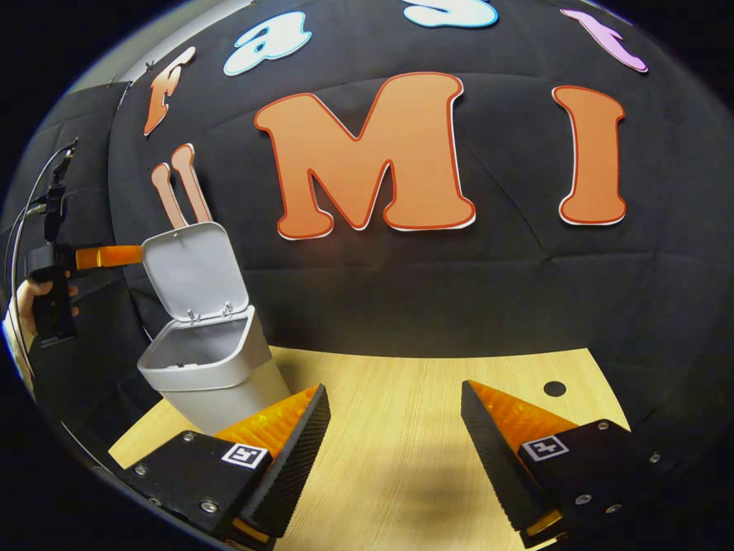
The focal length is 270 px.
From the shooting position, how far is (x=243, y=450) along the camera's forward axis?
0.070m

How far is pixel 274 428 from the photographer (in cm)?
9.9

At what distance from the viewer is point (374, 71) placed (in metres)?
0.367

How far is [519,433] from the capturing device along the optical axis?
8.0 centimetres

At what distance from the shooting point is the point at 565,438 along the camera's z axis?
0.060 metres

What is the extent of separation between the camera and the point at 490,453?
85 mm
